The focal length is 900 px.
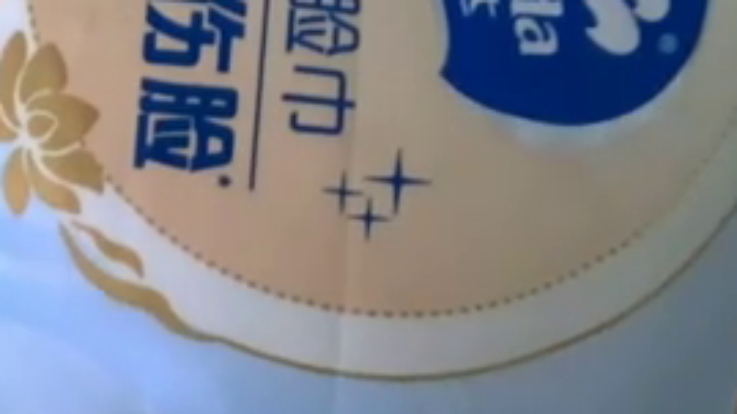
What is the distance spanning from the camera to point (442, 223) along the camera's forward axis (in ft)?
0.221

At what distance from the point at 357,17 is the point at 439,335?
2.4 centimetres

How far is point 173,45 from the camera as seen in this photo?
63mm

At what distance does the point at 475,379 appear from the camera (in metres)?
0.069

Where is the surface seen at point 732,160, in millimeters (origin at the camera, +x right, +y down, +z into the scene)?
(26, -3, 72)

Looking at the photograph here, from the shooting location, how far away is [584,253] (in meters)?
0.070

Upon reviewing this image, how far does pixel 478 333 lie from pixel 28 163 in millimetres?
35

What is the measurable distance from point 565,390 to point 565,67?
0.024m

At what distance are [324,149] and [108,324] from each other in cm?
2.1

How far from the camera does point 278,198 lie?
0.065 meters

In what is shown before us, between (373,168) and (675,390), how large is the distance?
0.097 ft

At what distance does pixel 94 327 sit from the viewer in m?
0.065

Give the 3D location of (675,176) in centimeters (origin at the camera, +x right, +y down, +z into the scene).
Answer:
(2.2, -0.2, 7.2)

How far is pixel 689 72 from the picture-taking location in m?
0.071

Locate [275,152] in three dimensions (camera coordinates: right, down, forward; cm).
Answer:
(-0.7, -0.4, 6.5)

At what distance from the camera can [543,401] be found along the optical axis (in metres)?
0.071

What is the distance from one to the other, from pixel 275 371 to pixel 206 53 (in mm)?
24

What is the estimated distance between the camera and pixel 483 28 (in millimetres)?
68
